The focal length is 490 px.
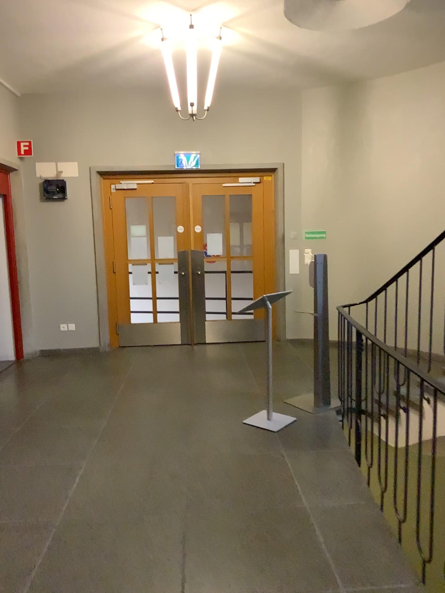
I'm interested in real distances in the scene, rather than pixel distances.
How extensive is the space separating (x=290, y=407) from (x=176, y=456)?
1282 millimetres

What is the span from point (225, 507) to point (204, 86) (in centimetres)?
344

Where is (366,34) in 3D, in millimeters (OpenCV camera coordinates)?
(1296, -2287, 4398)

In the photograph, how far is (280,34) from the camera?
14.4 feet

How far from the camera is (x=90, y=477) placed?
3.13 metres

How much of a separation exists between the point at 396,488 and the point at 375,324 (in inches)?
61.9

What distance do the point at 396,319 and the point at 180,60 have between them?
2885 mm

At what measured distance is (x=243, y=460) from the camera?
333 cm

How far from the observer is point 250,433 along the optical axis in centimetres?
379

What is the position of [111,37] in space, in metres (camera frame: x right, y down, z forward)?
(-0.98, -2.25, 4.37)

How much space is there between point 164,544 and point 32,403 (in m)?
2.59

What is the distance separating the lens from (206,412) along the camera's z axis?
13.9 feet

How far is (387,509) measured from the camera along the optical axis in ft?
8.66

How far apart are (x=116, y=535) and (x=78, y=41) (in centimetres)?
407

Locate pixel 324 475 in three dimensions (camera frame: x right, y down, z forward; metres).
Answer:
(0.65, 1.16, 3.09)

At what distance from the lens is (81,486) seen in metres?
3.02

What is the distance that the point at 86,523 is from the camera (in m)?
2.63

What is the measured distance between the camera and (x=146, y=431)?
3.86 metres
